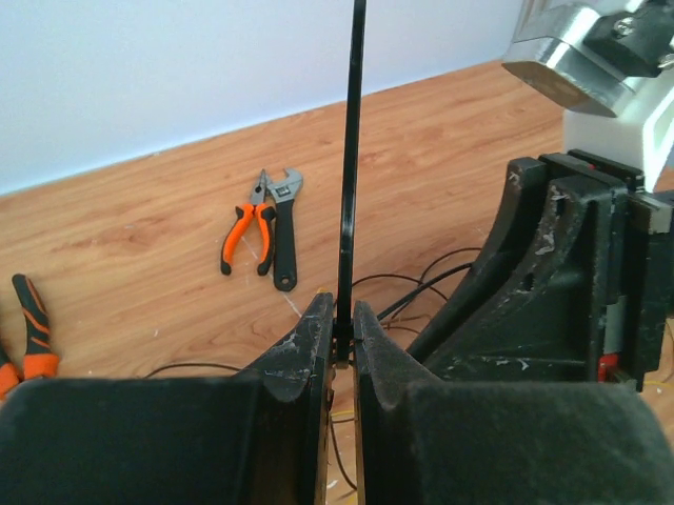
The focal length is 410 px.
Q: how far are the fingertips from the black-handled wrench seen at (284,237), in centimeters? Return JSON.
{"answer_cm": 33.0}

